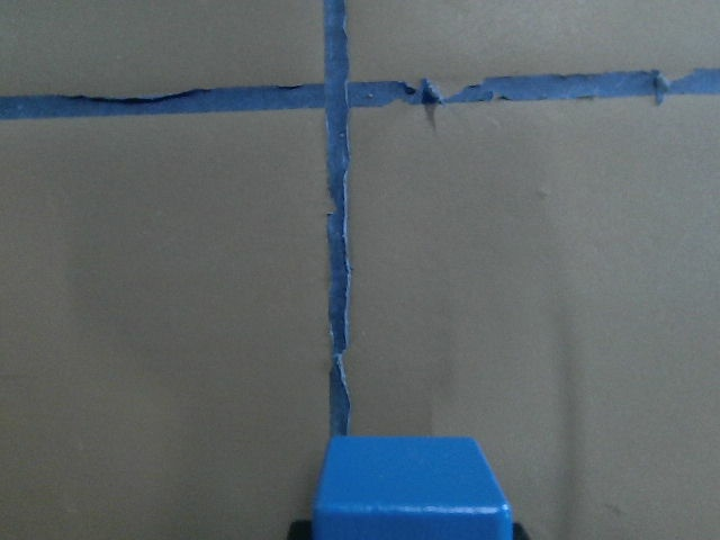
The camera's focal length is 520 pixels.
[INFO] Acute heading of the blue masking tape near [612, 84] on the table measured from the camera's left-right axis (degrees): 1
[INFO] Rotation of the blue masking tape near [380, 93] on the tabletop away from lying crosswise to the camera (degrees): 1
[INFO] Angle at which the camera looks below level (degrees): 86
